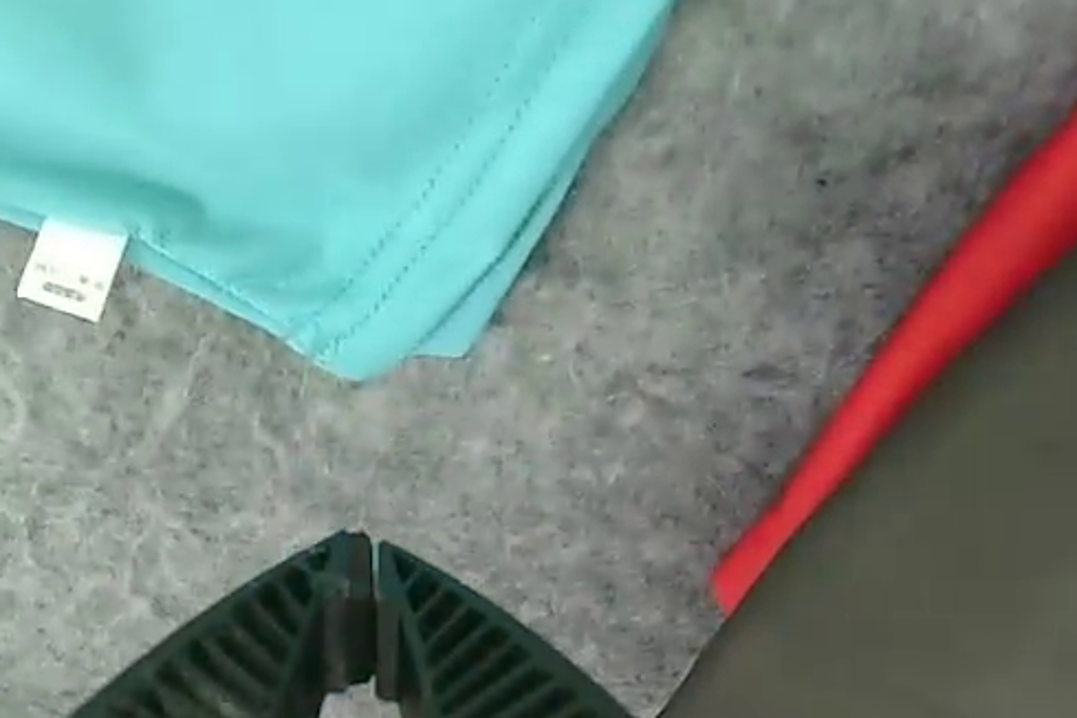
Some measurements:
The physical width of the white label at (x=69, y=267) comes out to 0.016m.
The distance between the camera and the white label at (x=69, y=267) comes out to 0.189m.
